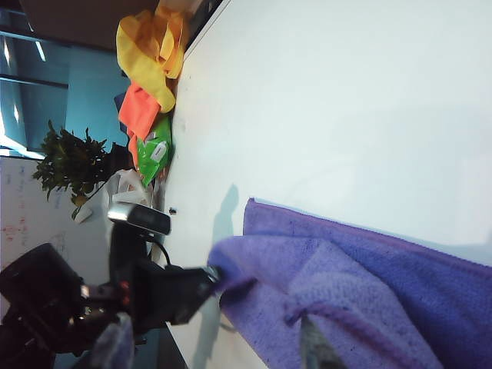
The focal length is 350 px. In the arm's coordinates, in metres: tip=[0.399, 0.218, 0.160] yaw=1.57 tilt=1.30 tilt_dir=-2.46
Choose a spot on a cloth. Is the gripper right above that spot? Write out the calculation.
Cloth: pixel (443, 290)
Spot straight below the gripper: (490, 315)
Gap right in the picture ~ -0.021 m
Gap up in the picture ~ 0.009 m
Picture right, in the arm's axes = (cos(yaw), sin(yaw)) = (cos(1.57), sin(1.57)) = (0.001, 1.000)
Picture up, in the arm's axes = (-sin(yaw), cos(yaw)) = (-1.000, 0.001)
Move = gap right * picture right + gap up * picture up = -0.021 * (0.001, 1.000) + 0.009 * (-1.000, 0.001) = (-0.009, -0.021) m
Target = tip + move = (0.399, 0.218) + (-0.009, -0.021) = (0.390, 0.197) m
Length of the move = sqrt((-0.009)**2 + (-0.021)**2) = 0.023 m
Lined up (within 0.02 m)? 0.023 >= 0.02, so no
